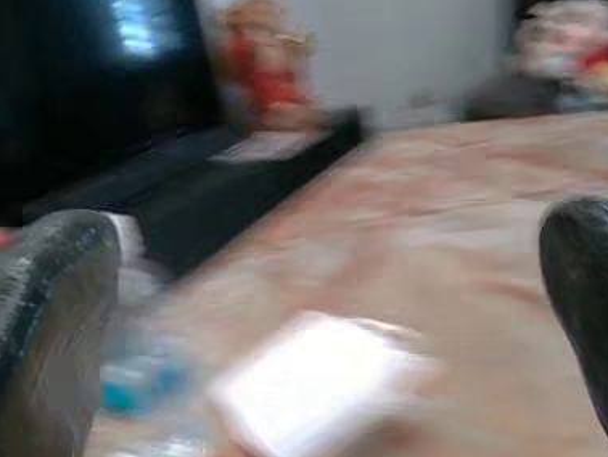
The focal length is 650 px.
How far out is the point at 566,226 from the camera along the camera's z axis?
0.320 feet

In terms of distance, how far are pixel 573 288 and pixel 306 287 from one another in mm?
427

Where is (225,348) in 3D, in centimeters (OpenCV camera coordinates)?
(-5.5, 8.2, 44.4)

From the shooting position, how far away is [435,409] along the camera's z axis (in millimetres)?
343

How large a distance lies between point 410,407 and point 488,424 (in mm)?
40

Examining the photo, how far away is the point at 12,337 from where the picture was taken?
6.1 centimetres

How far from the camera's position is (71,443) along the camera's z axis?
0.075 meters

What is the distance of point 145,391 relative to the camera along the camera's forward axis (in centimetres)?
30.2

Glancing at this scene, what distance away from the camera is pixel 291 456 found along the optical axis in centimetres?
30.1

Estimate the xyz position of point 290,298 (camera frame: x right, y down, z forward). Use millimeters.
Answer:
(-12, 54, 504)

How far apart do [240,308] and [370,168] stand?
40.0cm

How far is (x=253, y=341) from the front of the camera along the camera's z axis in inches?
17.62

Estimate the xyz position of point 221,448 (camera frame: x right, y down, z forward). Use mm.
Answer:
(-45, 117, 340)

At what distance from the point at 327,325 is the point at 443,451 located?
107mm

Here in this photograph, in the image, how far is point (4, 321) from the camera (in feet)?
0.203

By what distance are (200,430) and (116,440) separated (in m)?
0.045

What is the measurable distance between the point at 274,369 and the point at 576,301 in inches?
11.59

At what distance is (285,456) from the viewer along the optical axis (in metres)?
0.303
